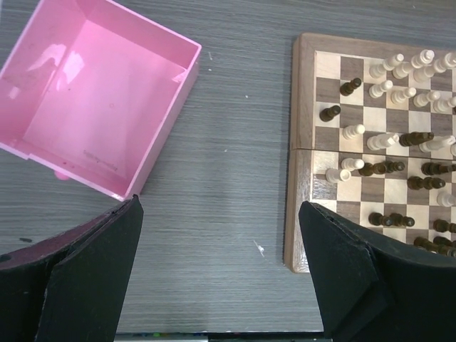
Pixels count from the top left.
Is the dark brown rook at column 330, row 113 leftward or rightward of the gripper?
right

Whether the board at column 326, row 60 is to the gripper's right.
Yes.

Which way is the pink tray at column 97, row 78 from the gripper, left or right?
left

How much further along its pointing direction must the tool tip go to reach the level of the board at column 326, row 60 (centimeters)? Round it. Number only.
23

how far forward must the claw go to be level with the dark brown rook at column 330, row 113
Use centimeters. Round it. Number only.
17

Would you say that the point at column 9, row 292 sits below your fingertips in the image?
Yes.

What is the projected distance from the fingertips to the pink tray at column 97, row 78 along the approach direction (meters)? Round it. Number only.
0.21

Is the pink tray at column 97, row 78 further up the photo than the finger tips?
Yes.

